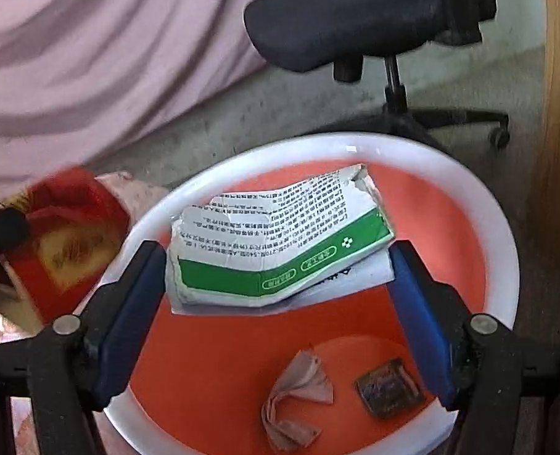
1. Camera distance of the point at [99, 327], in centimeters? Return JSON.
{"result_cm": 7.8}
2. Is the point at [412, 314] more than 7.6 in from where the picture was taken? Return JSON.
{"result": false}
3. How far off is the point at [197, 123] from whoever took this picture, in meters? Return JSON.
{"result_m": 1.126}
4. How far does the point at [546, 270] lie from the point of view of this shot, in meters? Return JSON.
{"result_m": 0.638}
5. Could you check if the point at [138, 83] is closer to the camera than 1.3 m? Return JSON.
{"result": true}
